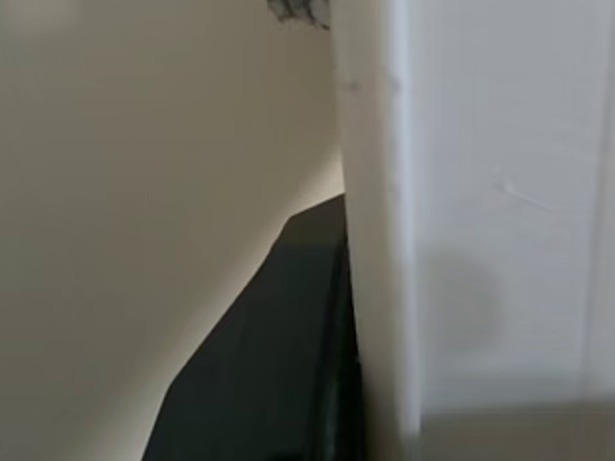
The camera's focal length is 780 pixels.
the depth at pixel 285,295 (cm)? 7.1 centimetres
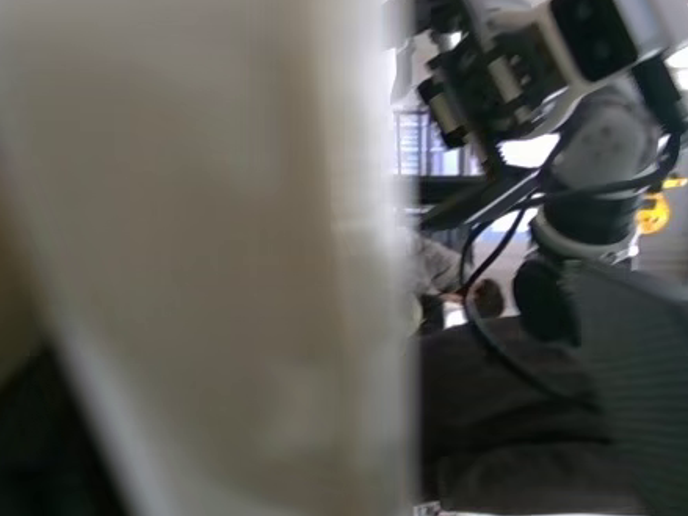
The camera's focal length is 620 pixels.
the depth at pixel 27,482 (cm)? 6.9 centimetres
